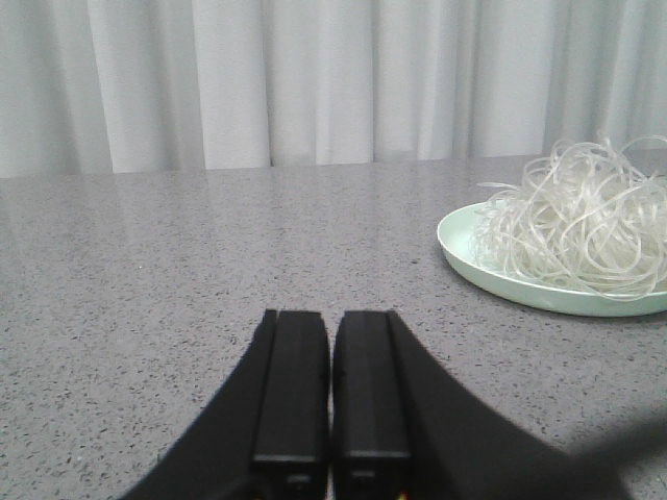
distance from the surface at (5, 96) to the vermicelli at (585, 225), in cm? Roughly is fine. Somewhere around 71 centimetres.
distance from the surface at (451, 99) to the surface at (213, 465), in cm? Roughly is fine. Somewhere around 70 centimetres.
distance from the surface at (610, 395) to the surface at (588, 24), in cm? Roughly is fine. Somewhere around 63 centimetres.
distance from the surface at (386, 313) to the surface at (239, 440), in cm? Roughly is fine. Somewhere around 5 centimetres.
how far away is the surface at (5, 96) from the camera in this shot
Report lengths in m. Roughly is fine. The surface at (5, 96) sits about 0.67 metres away.
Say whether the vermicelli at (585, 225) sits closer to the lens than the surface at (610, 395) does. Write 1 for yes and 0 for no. 0
